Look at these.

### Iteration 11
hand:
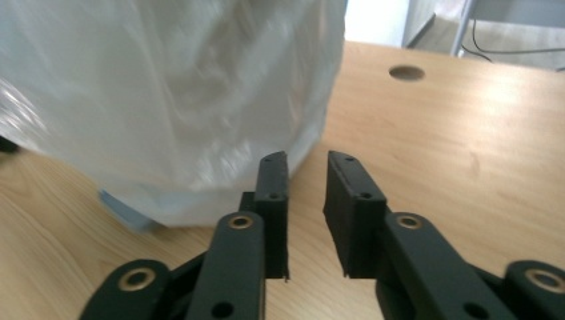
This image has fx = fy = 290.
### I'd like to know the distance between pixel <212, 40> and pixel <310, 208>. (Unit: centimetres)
Around 16.4 cm.

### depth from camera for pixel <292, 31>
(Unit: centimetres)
Somewhere near 16.3 cm.

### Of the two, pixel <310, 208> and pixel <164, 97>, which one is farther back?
That's pixel <310, 208>.

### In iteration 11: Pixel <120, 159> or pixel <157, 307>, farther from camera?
It would be pixel <120, 159>.

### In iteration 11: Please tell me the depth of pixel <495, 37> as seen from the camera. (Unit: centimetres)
I'd estimate 193.6 cm.


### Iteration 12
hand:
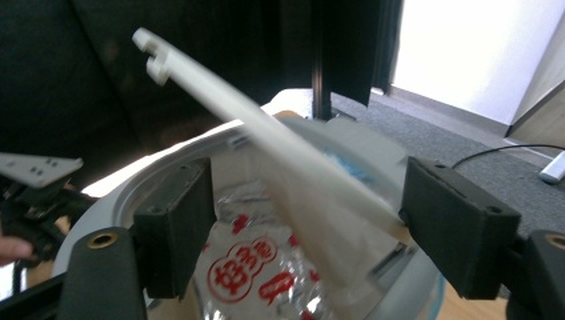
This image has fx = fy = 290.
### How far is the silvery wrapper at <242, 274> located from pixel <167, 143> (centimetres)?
Close to 132.6 cm.

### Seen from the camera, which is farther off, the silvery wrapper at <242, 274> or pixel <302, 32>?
Pixel <302, 32> lies farther out.

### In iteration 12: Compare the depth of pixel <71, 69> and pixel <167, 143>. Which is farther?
Pixel <167, 143> is further.

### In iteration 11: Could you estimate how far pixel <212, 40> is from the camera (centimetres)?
Roughly 13.7 cm from the viewpoint.

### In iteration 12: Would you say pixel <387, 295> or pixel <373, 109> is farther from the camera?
Pixel <373, 109> is further away.

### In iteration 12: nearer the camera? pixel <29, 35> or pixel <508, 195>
It's pixel <29, 35>.

